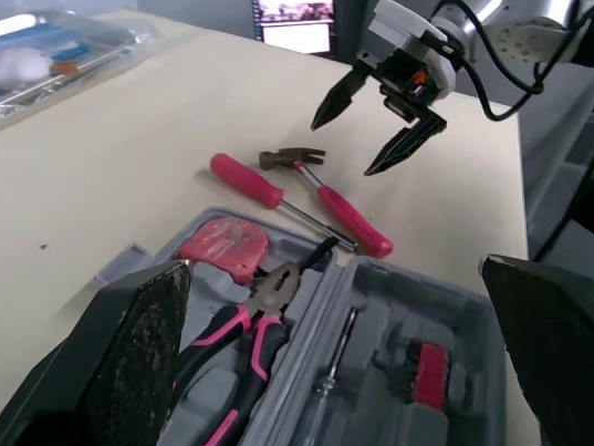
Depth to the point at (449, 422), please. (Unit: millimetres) 244 millimetres.
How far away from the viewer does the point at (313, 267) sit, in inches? 12.8 inches.
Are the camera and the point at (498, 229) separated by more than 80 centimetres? No.
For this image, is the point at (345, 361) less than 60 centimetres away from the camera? Yes.
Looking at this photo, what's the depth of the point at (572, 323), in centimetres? 6.9 centimetres.
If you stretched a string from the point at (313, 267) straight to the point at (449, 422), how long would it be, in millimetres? 137 millimetres.
